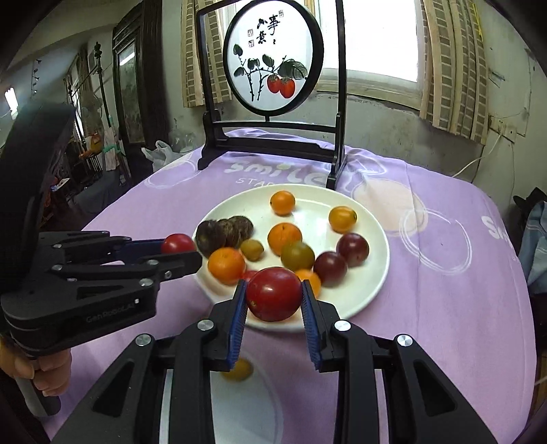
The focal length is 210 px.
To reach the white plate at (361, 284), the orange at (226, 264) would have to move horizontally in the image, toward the right.
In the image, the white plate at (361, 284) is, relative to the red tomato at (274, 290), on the right.
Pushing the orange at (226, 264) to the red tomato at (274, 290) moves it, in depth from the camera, closer
